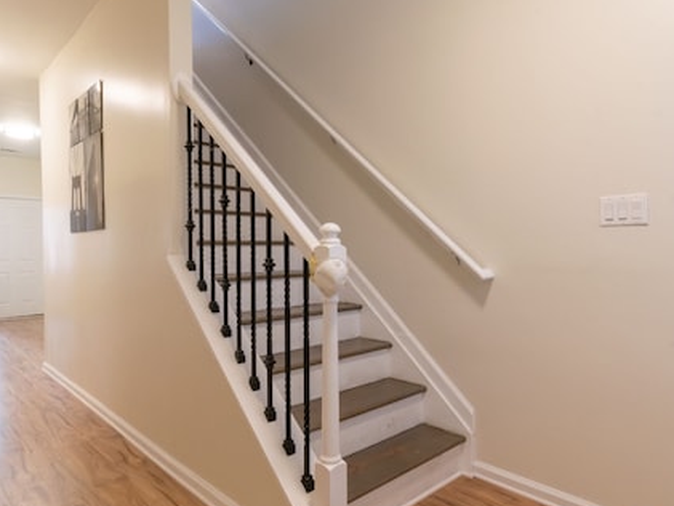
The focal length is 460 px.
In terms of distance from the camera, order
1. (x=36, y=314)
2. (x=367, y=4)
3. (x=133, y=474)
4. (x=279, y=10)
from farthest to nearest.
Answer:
(x=36, y=314) → (x=279, y=10) → (x=367, y=4) → (x=133, y=474)

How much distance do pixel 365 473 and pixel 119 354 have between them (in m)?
1.58

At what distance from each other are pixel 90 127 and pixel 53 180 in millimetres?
965

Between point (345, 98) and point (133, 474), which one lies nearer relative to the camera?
point (133, 474)

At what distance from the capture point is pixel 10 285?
700cm

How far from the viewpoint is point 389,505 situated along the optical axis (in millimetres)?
1763

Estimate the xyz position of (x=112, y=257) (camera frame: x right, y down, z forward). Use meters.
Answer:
(-1.27, 0.02, 2.58)

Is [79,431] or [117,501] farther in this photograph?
[79,431]

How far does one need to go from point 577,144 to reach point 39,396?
3618 millimetres

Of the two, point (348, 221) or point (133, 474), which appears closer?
point (133, 474)

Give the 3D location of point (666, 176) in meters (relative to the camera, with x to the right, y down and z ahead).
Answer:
(1.12, -0.26, 1.58)

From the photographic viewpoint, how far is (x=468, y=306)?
213 cm

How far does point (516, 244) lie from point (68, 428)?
2.62 meters

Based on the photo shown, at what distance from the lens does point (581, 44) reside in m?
1.76

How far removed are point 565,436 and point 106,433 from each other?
234 centimetres

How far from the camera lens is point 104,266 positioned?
2.68 meters

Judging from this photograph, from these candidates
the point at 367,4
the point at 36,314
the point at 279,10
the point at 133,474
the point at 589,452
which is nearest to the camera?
the point at 589,452

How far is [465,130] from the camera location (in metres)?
2.12

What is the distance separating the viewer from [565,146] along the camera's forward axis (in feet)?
5.96

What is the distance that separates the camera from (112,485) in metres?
1.99

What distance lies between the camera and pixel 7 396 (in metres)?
3.20

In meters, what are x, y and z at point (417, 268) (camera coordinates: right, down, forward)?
(0.40, 0.08, 2.31)

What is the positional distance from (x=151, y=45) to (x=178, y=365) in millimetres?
1518
